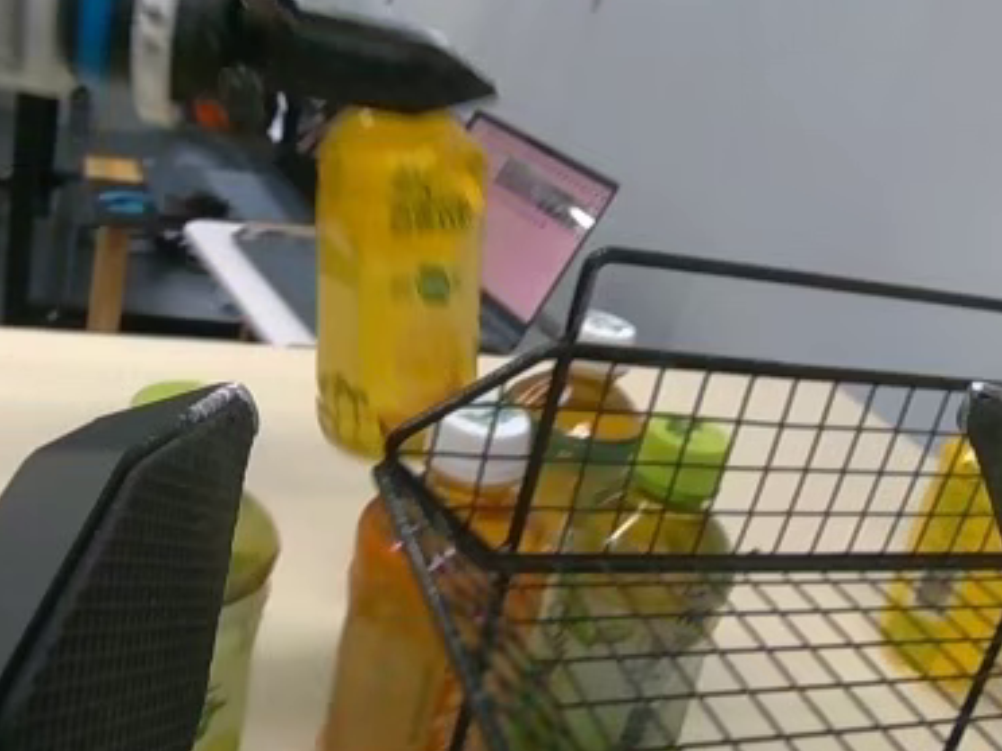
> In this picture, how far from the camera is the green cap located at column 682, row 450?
33.0 cm
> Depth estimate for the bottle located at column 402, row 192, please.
32.4 cm
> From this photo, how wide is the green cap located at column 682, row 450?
2.8 cm
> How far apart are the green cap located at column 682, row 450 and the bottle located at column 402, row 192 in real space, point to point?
11.8 cm
